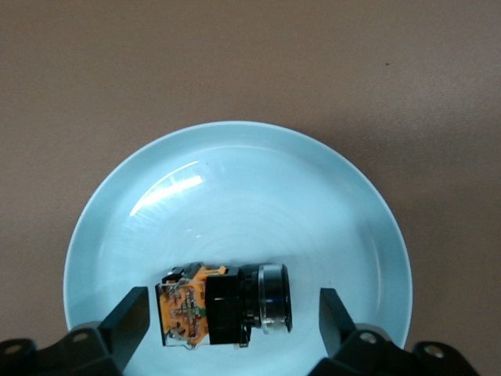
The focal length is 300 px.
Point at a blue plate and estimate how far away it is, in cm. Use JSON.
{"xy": [225, 192], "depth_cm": 16.8}
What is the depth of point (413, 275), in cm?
17.8
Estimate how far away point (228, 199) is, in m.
0.168
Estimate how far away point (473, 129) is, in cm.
17.2
